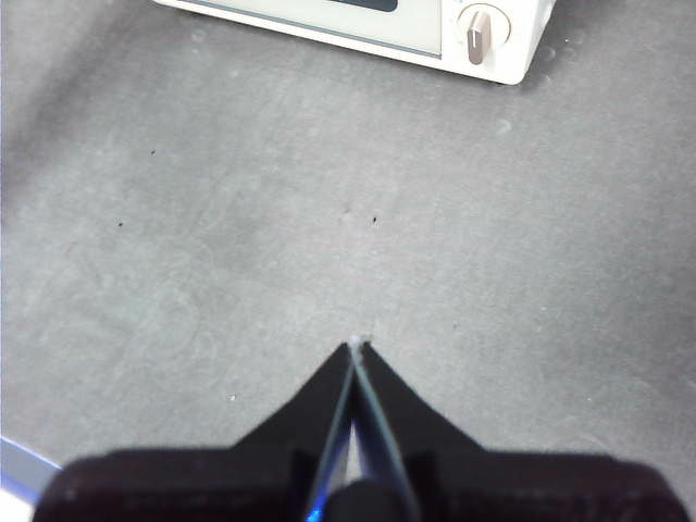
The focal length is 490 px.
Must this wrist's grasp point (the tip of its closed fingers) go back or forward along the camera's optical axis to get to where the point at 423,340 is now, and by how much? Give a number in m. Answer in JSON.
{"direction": "forward", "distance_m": 0.215}

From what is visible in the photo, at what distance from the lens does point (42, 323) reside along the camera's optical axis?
40.0 cm

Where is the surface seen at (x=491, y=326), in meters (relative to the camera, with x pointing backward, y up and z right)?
(-0.344, -0.047, 0.094)

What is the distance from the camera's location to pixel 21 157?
0.468 meters

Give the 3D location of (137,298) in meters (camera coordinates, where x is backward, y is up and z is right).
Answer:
(-0.395, -0.031, -0.176)

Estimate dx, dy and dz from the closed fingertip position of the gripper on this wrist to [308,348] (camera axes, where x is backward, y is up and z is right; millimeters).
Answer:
(-226, -40, -35)

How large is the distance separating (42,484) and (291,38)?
42.4 centimetres

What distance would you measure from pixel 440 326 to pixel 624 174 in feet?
0.590

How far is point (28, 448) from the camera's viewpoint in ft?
1.193

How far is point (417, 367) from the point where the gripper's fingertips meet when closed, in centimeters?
21.9

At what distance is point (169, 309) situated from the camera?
0.388 metres

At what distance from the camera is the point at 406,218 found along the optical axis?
384 mm

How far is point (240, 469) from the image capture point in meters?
0.055

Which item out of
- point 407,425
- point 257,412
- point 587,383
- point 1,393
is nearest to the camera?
point 407,425

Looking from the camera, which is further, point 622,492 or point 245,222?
point 245,222

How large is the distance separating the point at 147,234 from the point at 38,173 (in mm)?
139

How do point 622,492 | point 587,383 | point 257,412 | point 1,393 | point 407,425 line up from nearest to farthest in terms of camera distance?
point 622,492, point 407,425, point 587,383, point 257,412, point 1,393

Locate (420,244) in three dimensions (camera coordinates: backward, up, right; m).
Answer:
(-0.375, 0.012, 0.049)

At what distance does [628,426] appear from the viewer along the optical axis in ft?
1.014

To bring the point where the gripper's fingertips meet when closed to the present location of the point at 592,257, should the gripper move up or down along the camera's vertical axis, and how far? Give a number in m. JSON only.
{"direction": "up", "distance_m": 0.027}

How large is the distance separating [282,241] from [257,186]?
0.058 metres

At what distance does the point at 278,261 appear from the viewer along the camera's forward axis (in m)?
0.389

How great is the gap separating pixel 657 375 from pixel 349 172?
0.865ft

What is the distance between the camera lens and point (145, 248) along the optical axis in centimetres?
41.1

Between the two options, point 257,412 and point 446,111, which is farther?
point 446,111

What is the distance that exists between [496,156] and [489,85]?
2.73 inches
